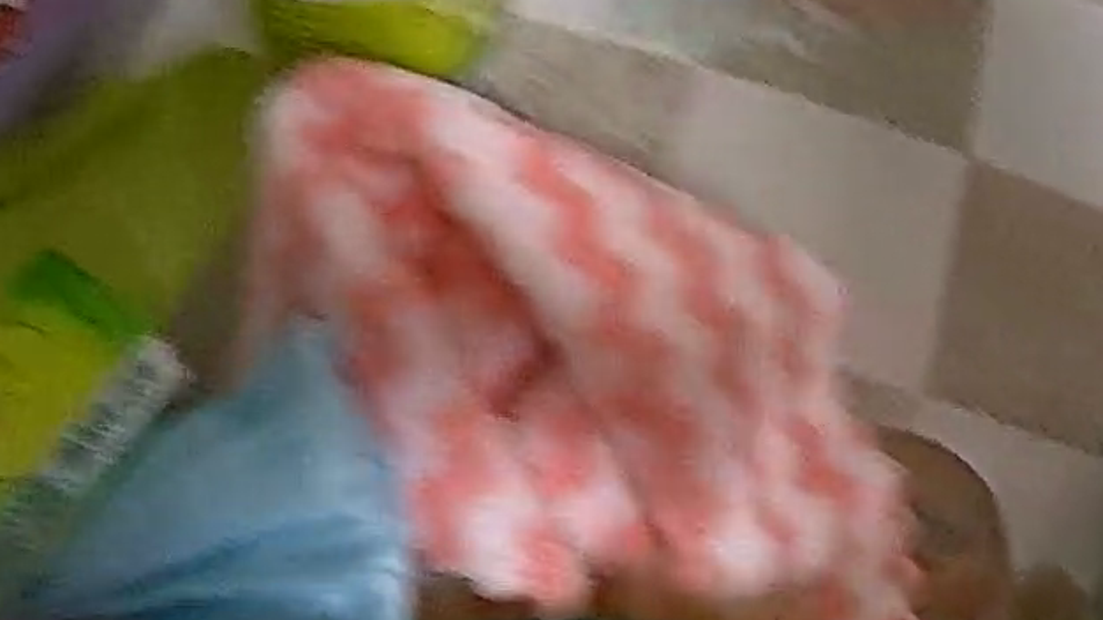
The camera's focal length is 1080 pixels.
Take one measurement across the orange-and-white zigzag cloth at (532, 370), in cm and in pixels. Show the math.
Actual size ≈ 13.2 cm
Opposite edges: (254, 242), (908, 544)
Size in the image = sqrt((908 - 254)^2 + (544 - 242)^2) = 720 px
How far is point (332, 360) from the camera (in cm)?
17.1
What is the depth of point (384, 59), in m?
0.21
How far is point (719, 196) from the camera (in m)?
0.23
